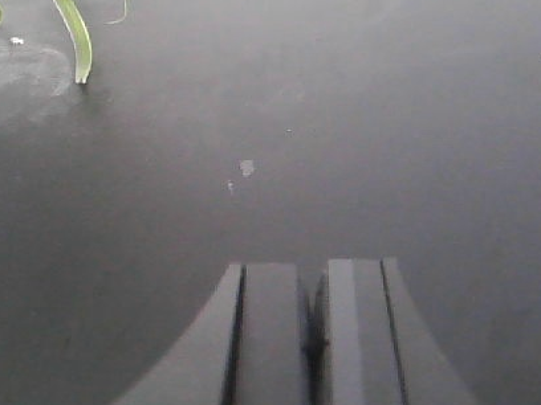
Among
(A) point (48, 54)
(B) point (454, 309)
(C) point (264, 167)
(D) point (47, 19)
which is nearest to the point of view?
(B) point (454, 309)

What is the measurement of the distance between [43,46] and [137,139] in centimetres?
18.1

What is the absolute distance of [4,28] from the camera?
573mm

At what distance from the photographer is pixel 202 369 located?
0.09 m

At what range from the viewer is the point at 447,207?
313 mm

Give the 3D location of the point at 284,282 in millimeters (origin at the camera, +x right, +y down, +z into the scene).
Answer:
(2, 13, 110)

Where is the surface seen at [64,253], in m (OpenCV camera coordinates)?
(-0.102, 0.025, 0.338)

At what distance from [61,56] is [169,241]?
0.25 m

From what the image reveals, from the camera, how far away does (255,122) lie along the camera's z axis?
1.309 ft

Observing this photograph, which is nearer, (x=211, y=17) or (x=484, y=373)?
(x=484, y=373)

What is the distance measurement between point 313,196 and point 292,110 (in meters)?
0.09

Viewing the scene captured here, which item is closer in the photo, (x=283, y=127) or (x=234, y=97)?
(x=283, y=127)

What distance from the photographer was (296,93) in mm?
416

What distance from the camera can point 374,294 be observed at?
0.11m

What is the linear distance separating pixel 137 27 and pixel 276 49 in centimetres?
13.6

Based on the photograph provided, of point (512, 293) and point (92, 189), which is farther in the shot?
point (92, 189)

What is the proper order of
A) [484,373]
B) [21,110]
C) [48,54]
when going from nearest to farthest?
[484,373], [21,110], [48,54]

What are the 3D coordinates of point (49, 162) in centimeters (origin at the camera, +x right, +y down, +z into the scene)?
(-13.2, -2.5, 40.3)

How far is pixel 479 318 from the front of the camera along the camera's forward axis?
10.35 inches

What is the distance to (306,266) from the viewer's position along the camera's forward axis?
31.0 cm

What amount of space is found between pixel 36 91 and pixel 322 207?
9.98 inches

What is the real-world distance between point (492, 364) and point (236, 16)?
1.188 ft

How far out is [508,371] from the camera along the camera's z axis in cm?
24.4
